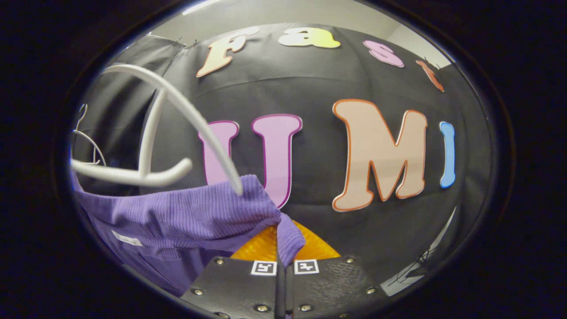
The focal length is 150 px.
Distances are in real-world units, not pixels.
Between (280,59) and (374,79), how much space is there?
30.1cm

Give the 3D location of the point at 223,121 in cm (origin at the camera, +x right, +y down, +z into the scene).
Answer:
(-16.3, -12.9, 34.4)

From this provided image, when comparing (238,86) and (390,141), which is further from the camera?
(238,86)

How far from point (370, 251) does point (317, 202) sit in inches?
10.80

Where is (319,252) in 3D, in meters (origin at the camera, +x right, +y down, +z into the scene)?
(0.025, 0.073, 0.081)

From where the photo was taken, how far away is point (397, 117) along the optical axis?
282mm

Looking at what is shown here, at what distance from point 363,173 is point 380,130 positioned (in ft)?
0.417

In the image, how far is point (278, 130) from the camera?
0.321 metres

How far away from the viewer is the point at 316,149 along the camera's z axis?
0.313 metres

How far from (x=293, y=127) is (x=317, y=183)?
0.508ft

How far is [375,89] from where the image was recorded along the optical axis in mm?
295

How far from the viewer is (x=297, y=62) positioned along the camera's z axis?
32.5 centimetres

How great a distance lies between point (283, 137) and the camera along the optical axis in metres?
0.320

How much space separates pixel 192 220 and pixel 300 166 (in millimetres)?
253

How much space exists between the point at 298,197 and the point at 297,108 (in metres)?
0.241

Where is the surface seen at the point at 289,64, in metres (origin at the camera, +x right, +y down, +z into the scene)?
(0.015, -0.334, 0.327)

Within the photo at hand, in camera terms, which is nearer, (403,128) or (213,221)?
(213,221)

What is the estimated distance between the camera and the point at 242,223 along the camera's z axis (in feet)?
0.385

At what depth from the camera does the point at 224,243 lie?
0.121 m

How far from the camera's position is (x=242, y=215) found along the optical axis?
11.4 centimetres

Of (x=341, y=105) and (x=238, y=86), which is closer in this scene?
(x=341, y=105)

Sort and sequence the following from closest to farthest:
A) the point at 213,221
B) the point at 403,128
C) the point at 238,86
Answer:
the point at 213,221
the point at 403,128
the point at 238,86

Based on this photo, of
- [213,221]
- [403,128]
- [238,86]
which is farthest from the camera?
[238,86]
